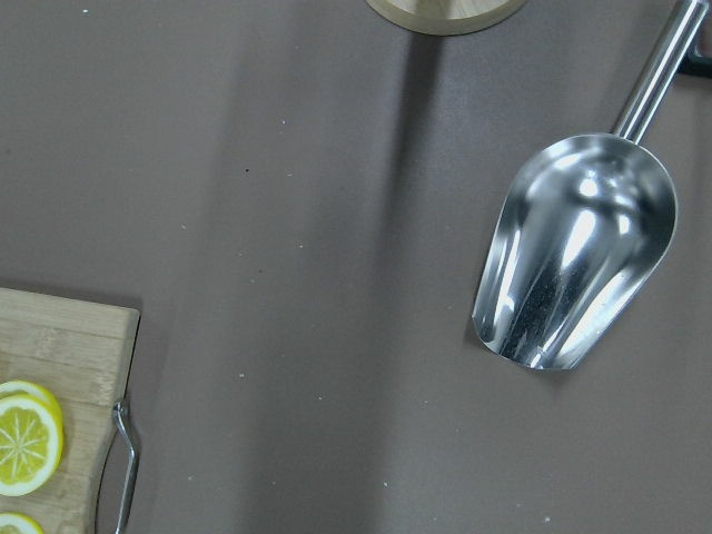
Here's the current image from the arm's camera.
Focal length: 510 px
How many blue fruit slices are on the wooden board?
The fruit slices on the board are yellow, not blue.
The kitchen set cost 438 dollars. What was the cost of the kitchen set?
438 dollars
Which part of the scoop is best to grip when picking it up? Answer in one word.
Handle
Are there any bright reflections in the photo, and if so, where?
Yes, there are bright highlights on the shiny inside of the scoop.
How far does the metal scoop at [579, 256] lie from the point of view of this shot?
31.4 cm or so.
